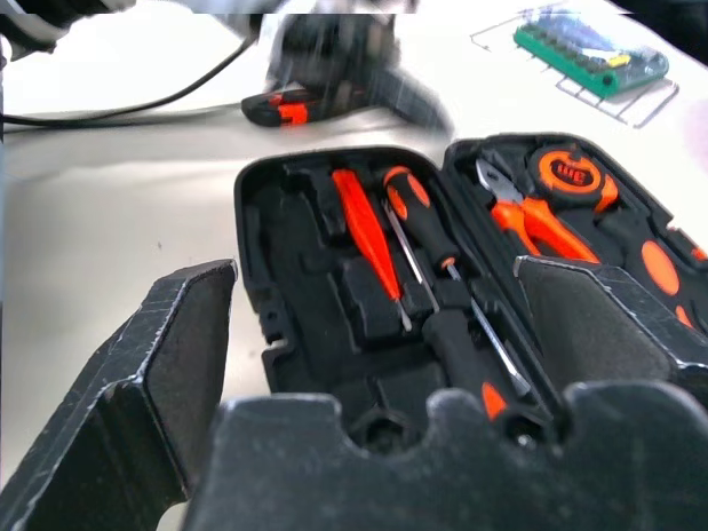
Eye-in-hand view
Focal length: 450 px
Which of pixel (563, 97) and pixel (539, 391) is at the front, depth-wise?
pixel (539, 391)

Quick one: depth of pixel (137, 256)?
25.7 cm

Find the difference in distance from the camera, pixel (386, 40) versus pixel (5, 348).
9.0 cm

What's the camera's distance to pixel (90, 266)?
24.9 cm

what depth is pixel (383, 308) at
23.6 cm

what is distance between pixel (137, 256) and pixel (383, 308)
14.3 cm

